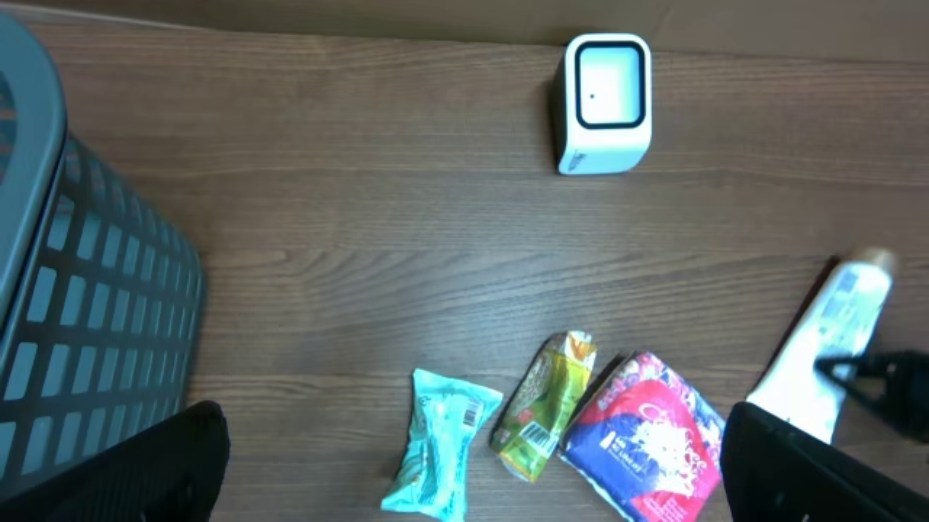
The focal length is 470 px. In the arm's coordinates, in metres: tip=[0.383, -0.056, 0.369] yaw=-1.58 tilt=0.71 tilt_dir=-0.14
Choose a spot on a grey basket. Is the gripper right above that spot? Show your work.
Grey basket: at (102, 270)
Going straight down, the gripper lands at: (421, 390)
Error right in the picture ≈ -0.194 m
Error up in the picture ≈ 0.068 m
Picture right, in the arm's axes = (cos(yaw), sin(yaw)) = (cos(-1.58), sin(-1.58)) = (-0.009, -1.000)
Picture up, in the arm's axes = (-sin(yaw), cos(yaw)) = (1.000, -0.009)
Move = error right * picture right + error up * picture up = -0.194 * (-0.009, -1.000) + 0.068 * (1.000, -0.009) = (0.070, 0.193) m
Target = tip + move = (0.383, -0.056) + (0.070, 0.193) = (0.453, 0.137) m
Length of the move = sqrt(0.070^2 + 0.193^2) = 0.205 m
Lined up (within 0.02 m)? 0.205 >= 0.02, so no
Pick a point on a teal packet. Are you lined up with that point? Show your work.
Teal packet: at (456, 405)
Going straight down, the gripper lands at: (421, 390)
Error right in the picture ≈ 0.032 m
Error up in the picture ≈ -0.013 m
Picture right, in the arm's axes = (cos(yaw), sin(yaw)) = (cos(-1.58), sin(-1.58)) = (-0.009, -1.000)
Picture up, in the arm's axes = (-sin(yaw), cos(yaw)) = (1.000, -0.009)
Move = error right * picture right + error up * picture up = 0.032 * (-0.009, -1.000) + (-0.013) * (1.000, -0.009) = (-0.013, -0.032) m
Target = tip + move = (0.383, -0.056) + (-0.013, -0.032) = (0.370, -0.088) m
Length of the move = sqrt((-0.013)^2 + (-0.032)^2) = 0.035 m
Lined up (within 0.02 m)? 0.035 >= 0.02, so no
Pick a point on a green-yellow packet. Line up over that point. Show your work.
Green-yellow packet: at (549, 392)
Going straight down, the gripper lands at: (421, 390)
Error right in the picture ≈ 0.113 m
Error up in the picture ≈ 0.000 m
Picture right, in the arm's axes = (cos(yaw), sin(yaw)) = (cos(-1.58), sin(-1.58)) = (-0.009, -1.000)
Picture up, in the arm's axes = (-sin(yaw), cos(yaw)) = (1.000, -0.009)
Move = error right * picture right + error up * picture up = 0.113 * (-0.009, -1.000) + 0.000 * (1.000, -0.009) = (-0.001, -0.113) m
Target = tip + move = (0.383, -0.056) + (-0.001, -0.113) = (0.382, -0.169) m
Length of the move = sqrt((-0.001)^2 + (-0.113)^2) = 0.113 m
Lined up before the move (within 0.02 m)? 0.113 >= 0.02, so no
